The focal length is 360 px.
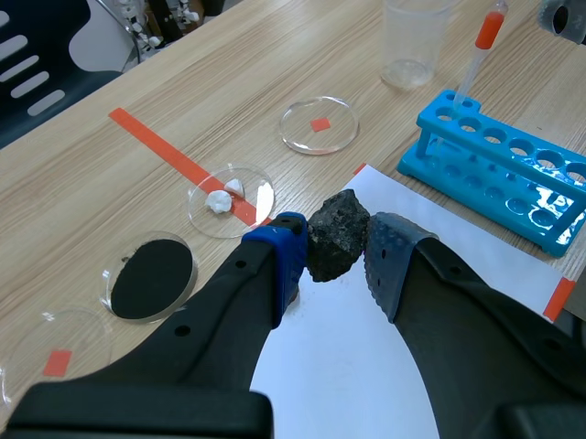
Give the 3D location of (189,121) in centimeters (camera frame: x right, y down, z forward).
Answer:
(-13.2, -12.9, 44.1)

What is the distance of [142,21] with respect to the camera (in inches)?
62.59

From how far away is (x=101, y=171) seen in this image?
0.408 m

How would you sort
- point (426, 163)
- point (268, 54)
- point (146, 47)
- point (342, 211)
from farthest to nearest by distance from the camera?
1. point (146, 47)
2. point (268, 54)
3. point (426, 163)
4. point (342, 211)

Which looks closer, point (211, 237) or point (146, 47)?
point (211, 237)

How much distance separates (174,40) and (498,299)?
1942 millimetres

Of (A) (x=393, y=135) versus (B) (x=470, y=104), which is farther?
(A) (x=393, y=135)

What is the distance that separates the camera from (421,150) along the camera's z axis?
0.348 meters

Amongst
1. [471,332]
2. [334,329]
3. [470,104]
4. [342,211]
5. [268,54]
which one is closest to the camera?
[471,332]

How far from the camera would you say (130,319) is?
305 mm

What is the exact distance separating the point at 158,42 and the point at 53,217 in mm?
1465

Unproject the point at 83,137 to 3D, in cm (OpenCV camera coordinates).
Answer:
(-26.3, -11.0, 44.2)

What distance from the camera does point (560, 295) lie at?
11.32 inches

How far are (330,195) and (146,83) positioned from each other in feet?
1.046

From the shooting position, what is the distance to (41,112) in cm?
92.9

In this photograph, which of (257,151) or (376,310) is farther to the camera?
(257,151)

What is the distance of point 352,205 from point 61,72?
1079mm

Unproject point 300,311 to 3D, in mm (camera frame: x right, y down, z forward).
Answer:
(4, 71, 300)

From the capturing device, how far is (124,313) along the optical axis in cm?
30.8

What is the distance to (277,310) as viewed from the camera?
0.128 metres

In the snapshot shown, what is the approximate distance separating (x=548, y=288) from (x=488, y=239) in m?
0.060

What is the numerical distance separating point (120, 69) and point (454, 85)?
5.339ft

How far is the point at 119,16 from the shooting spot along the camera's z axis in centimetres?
152.7
